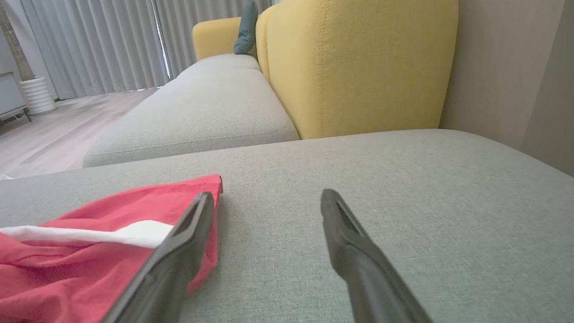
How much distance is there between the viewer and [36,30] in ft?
9.997

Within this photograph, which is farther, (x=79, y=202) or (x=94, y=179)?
(x=94, y=179)

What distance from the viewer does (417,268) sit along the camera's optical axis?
0.216 metres

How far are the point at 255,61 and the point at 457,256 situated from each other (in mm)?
2105

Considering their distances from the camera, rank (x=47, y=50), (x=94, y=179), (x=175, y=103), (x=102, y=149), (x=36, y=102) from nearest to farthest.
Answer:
1. (x=94, y=179)
2. (x=102, y=149)
3. (x=175, y=103)
4. (x=36, y=102)
5. (x=47, y=50)

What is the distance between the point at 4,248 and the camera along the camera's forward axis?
0.585 feet

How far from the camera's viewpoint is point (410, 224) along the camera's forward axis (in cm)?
26.1

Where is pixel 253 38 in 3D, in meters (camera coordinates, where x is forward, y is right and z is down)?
(2.308, -0.287, -1.035)

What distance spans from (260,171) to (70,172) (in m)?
0.360

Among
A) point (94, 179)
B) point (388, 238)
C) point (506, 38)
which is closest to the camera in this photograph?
point (388, 238)

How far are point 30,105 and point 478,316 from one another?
3846 mm

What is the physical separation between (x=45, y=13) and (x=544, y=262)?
4.585 metres

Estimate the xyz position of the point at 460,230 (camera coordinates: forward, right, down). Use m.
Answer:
(0.250, 0.157, 0.063)

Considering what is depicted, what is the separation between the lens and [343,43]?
0.545 meters

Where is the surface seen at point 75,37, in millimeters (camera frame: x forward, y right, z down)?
(3161, -2640, -1560)

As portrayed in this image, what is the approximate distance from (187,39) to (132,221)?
148.72 inches

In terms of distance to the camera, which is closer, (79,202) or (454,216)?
(454,216)

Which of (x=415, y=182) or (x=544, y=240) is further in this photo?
(x=415, y=182)

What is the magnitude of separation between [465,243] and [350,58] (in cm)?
42.3

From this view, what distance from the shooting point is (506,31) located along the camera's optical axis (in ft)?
1.644

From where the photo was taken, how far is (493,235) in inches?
9.57

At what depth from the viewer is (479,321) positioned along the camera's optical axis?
17.8 cm

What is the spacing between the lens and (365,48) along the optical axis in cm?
55.1
